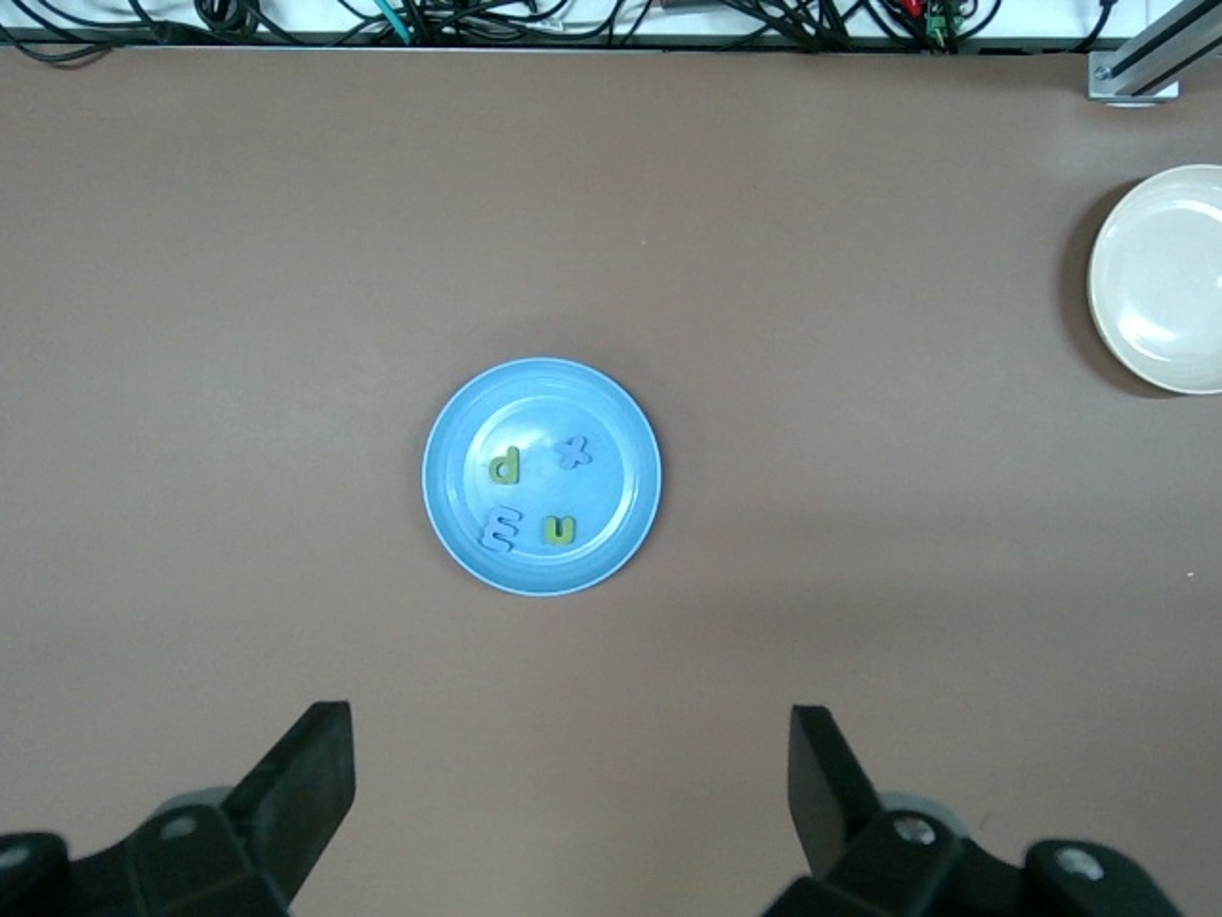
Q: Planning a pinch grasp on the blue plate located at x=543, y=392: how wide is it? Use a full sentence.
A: The span of the blue plate located at x=543, y=392 from edge to edge is 7.9 inches.
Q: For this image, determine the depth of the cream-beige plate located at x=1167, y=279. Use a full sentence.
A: The cream-beige plate located at x=1167, y=279 lies at roughly 26.0 inches from the camera.
